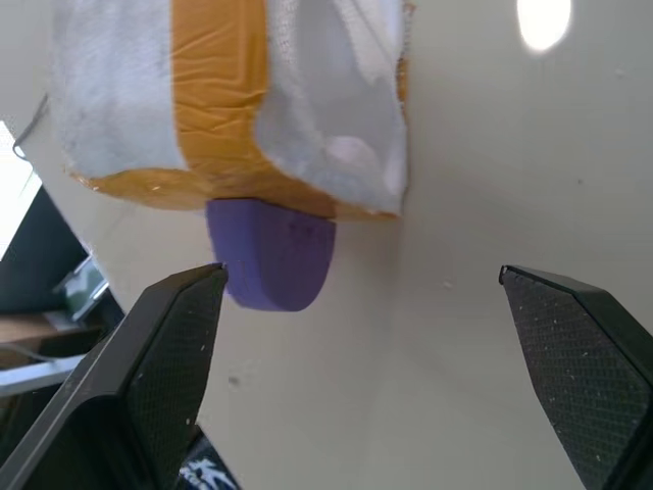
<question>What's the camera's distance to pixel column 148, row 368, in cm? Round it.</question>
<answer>6 cm</answer>
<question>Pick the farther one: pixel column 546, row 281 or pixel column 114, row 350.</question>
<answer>pixel column 546, row 281</answer>
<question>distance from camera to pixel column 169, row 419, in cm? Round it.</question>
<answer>7 cm</answer>
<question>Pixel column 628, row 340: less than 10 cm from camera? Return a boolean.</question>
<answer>true</answer>
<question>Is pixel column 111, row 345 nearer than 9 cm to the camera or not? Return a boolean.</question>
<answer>true</answer>
